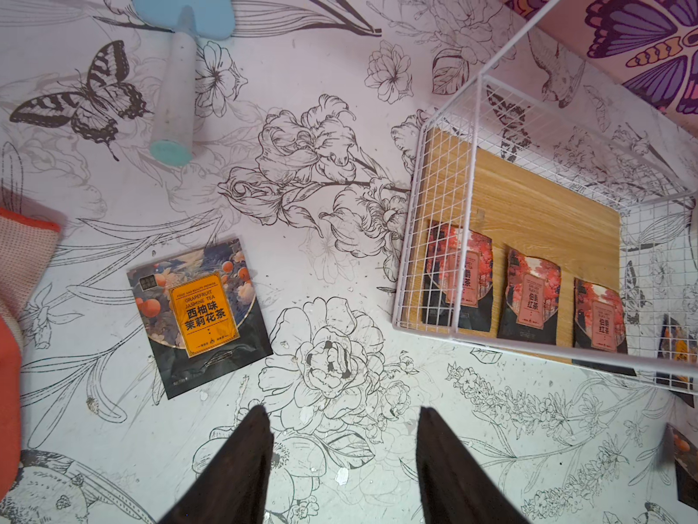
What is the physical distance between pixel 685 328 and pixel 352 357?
49.3cm

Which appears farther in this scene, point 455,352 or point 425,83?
point 425,83

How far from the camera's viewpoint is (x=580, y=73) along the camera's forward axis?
405 millimetres

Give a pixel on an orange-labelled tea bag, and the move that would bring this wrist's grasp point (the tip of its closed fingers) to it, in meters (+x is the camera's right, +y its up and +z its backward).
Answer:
(199, 318), offset (-0.110, 0.010, -0.122)

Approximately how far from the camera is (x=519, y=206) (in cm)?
32.4

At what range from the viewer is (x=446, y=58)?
1.082 ft

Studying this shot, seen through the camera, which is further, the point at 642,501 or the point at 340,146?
the point at 642,501

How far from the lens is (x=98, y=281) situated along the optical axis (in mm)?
204

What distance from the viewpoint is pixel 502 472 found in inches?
11.62

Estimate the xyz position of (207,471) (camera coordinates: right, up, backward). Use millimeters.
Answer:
(-32, -45, -68)

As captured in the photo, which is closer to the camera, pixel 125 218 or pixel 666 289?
pixel 125 218

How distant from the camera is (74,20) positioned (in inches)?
8.46

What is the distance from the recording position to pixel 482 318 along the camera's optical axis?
0.288 metres

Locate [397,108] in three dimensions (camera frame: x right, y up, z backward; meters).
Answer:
(0.050, 0.148, -0.300)

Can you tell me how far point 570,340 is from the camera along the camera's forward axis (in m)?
0.327

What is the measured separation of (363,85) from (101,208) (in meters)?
0.245

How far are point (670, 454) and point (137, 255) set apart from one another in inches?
24.69

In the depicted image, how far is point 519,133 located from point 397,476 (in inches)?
14.63
